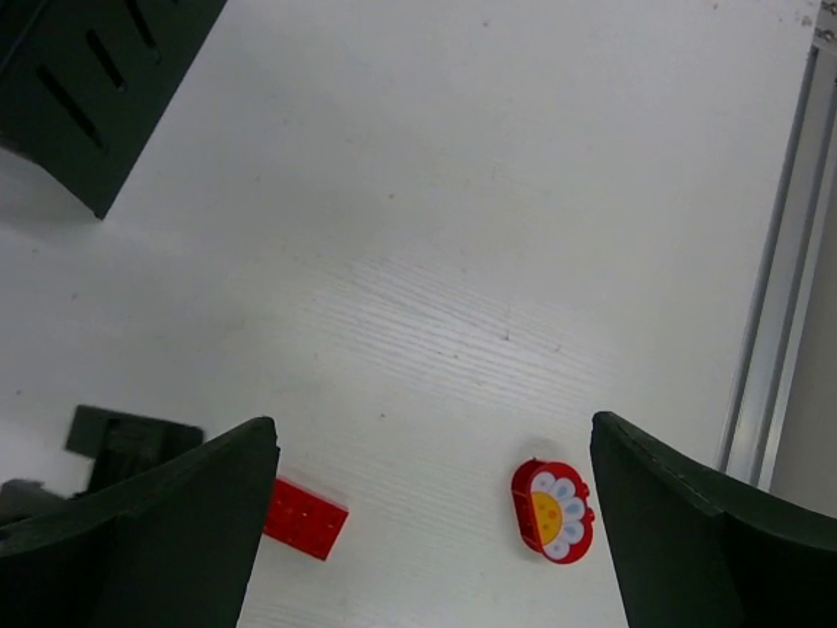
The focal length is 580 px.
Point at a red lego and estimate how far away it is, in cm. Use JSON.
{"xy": [307, 522], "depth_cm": 33.4}
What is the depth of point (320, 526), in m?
0.335
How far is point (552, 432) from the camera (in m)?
0.394
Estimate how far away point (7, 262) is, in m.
0.335
